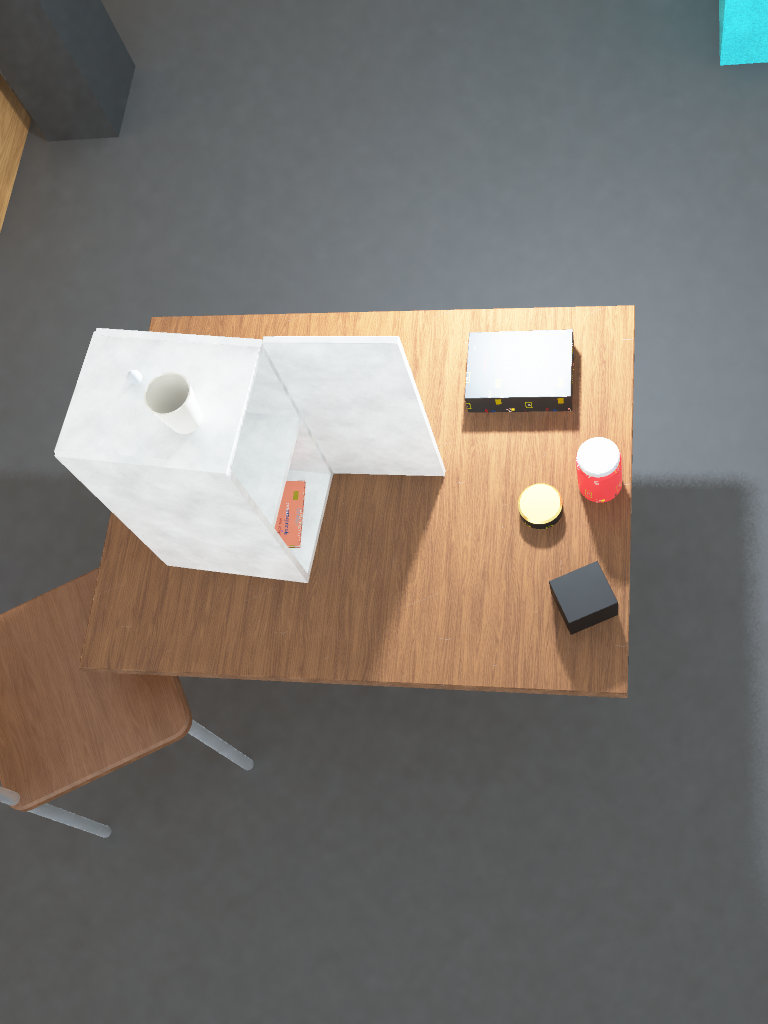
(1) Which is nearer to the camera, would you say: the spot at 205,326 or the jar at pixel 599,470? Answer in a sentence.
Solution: That would be the jar at pixel 599,470.
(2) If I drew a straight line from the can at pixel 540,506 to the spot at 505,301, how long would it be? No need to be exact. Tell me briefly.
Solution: Best guess: 1.1 meters.
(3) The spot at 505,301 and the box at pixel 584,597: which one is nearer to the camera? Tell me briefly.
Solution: Should be the box at pixel 584,597.
